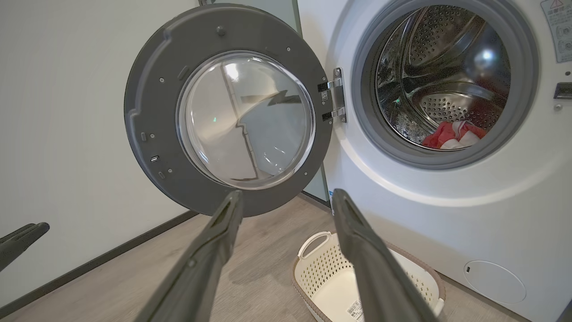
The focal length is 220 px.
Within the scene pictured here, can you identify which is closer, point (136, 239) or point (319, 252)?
point (319, 252)

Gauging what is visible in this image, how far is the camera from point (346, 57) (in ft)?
1.68

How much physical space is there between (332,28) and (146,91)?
0.41 m

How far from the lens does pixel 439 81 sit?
0.68 metres

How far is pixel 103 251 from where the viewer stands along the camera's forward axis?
97.9 cm

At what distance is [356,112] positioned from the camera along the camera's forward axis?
561 mm

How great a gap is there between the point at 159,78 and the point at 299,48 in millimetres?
290

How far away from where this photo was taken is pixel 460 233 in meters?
0.46

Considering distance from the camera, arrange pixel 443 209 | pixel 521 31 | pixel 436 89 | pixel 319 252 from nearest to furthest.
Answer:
pixel 521 31, pixel 443 209, pixel 319 252, pixel 436 89

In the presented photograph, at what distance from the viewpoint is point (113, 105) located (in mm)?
881

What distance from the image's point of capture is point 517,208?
35.4 centimetres

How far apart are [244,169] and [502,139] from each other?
48.5cm

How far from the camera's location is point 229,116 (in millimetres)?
459

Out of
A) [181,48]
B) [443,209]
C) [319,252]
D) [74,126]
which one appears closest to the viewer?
[181,48]

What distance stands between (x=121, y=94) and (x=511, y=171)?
1.23m

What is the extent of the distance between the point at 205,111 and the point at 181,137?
7.0cm

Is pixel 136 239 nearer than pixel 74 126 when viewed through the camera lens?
No

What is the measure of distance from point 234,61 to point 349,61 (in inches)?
10.53

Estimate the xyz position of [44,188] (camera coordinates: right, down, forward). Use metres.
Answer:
(-0.932, 0.105, 0.798)

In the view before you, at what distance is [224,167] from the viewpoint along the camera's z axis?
0.48 m

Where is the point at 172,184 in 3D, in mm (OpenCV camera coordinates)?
(-232, 50, 448)

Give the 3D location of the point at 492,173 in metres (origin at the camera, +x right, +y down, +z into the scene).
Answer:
(0.373, 0.023, 0.380)

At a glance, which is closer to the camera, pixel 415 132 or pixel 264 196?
pixel 264 196
